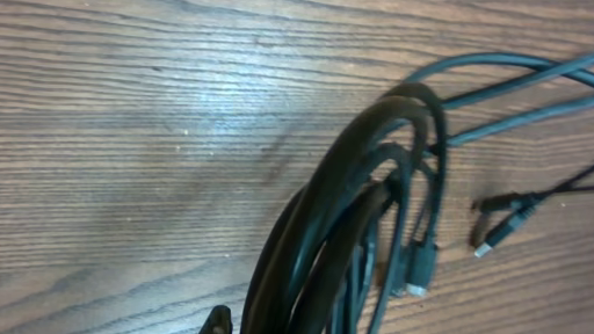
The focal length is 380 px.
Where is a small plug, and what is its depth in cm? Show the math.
Position in the image: (519, 217)
Endpoints: (475, 252), (534, 204)
Apparent size = sqrt((534 - 475)^2 + (252 - 204)^2) = 76 px
True size: about 5.8 cm
Depth = focal length * true size / apparent size = 380 * 5.8 / 76 = 29.0 cm
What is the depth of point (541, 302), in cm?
29.2
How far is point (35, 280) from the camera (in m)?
0.22
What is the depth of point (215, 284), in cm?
24.0
